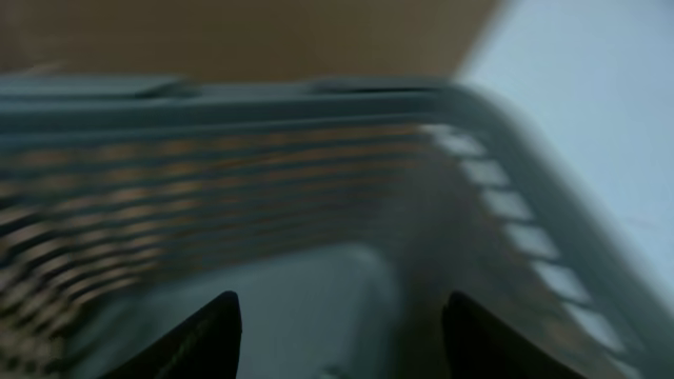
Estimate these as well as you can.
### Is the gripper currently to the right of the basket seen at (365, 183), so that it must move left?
nope

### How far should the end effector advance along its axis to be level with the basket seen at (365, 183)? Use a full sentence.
To be level with the basket seen at (365, 183), the gripper must still advance 266 millimeters.

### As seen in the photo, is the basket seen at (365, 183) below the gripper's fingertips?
Nope.

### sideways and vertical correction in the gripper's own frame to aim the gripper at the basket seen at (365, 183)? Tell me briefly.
You'd move 29 millimeters right and 85 millimeters down.

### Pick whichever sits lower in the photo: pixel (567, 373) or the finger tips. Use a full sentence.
Pixel (567, 373) is lower in the photo.

